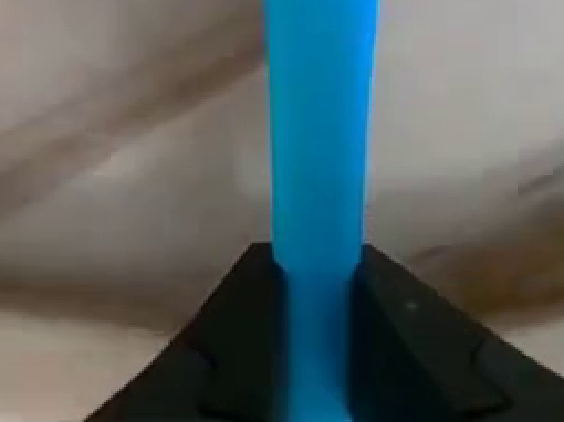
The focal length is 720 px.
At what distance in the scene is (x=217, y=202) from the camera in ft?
0.38

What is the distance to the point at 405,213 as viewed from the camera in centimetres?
11.9

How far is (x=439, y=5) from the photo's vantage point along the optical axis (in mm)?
108

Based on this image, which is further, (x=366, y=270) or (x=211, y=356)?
(x=366, y=270)

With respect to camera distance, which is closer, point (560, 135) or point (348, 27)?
point (348, 27)

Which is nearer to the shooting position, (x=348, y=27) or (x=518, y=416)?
(x=518, y=416)

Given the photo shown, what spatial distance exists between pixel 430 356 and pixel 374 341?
11mm

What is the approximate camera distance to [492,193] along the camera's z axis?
0.392 ft

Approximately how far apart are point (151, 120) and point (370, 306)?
4.7 centimetres

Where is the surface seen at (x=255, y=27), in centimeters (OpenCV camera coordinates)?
(-0.4, -2.8, 10.7)

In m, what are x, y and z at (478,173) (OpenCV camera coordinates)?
(0.032, -0.006, 0.118)

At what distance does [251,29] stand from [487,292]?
6.0cm

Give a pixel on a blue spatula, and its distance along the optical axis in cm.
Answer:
[317, 14], 8.6 cm

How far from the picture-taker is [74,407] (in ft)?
0.34

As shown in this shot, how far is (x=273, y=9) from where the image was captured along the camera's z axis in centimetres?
8.7

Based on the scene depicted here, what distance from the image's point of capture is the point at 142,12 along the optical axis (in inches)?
4.12

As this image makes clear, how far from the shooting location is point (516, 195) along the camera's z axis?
12.0cm

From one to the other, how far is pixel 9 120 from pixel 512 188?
8.1cm
